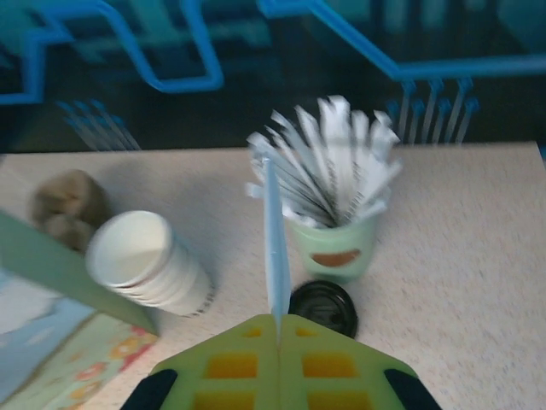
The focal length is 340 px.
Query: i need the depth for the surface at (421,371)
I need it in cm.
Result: 39.2cm
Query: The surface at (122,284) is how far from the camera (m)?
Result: 0.333m
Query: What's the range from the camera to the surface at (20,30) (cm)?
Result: 50.7cm
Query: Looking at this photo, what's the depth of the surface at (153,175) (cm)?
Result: 65.9cm
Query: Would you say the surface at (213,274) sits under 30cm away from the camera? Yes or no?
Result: No
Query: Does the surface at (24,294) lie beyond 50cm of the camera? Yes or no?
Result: No
